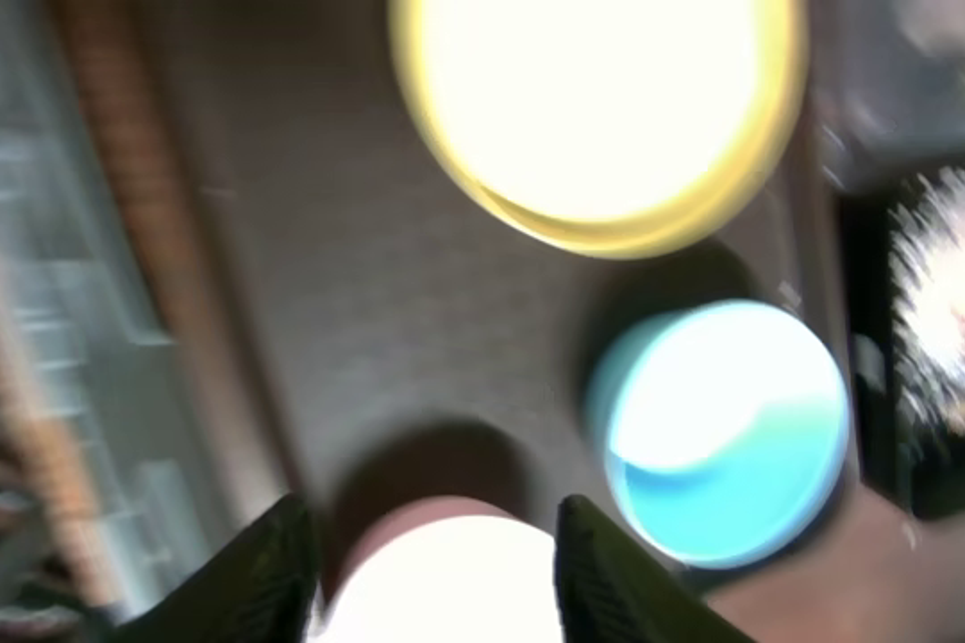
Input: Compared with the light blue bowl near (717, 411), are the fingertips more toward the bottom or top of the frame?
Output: bottom
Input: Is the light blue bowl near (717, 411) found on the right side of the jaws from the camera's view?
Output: yes
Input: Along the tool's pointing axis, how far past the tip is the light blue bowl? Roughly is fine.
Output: about 184 mm
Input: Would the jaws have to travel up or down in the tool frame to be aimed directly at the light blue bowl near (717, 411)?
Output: down
